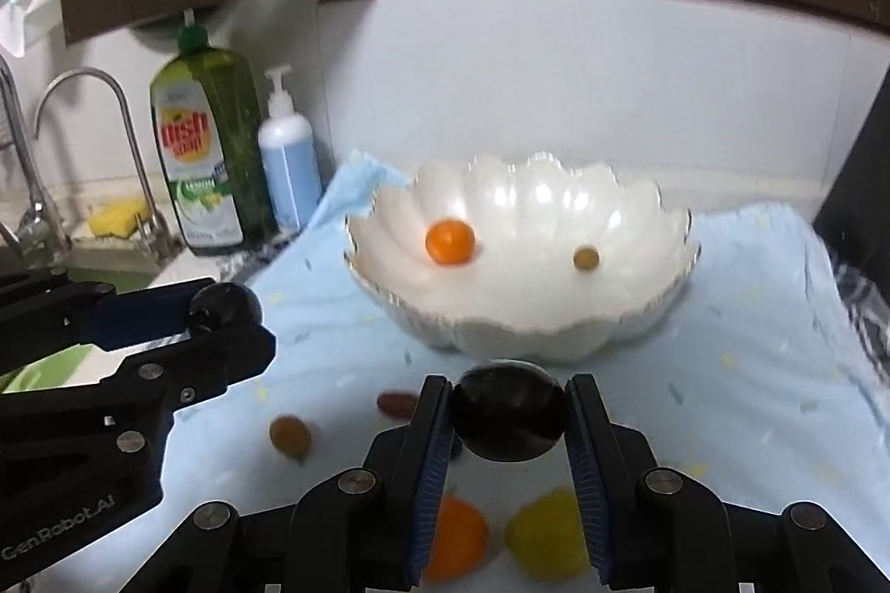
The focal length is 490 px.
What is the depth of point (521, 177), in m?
0.51
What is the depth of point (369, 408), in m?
0.31
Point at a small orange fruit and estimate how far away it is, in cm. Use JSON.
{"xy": [450, 242], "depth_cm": 43.5}
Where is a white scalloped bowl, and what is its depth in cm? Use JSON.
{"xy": [526, 314], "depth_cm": 38.9}
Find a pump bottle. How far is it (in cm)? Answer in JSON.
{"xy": [290, 170], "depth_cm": 47.1}
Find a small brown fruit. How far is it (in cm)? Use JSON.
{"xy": [586, 258], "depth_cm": 43.1}
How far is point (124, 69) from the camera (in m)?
0.48
